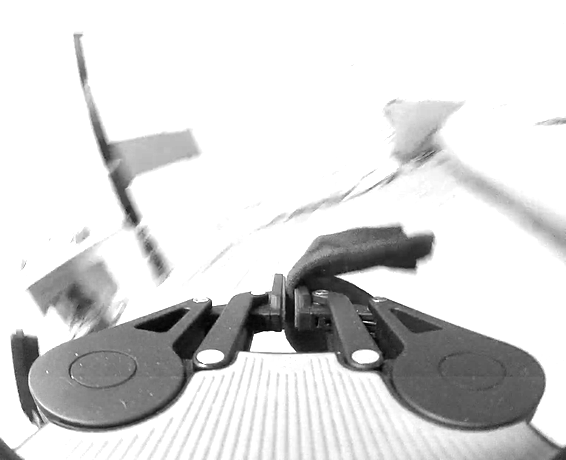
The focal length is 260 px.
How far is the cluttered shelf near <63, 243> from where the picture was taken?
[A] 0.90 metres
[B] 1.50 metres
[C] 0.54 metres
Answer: [A] 0.90 metres
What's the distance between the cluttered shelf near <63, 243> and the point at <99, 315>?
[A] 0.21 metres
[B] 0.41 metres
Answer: [B] 0.41 metres
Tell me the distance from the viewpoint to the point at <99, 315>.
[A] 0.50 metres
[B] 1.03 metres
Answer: [B] 1.03 metres
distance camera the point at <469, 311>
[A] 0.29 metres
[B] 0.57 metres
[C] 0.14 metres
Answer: [A] 0.29 metres
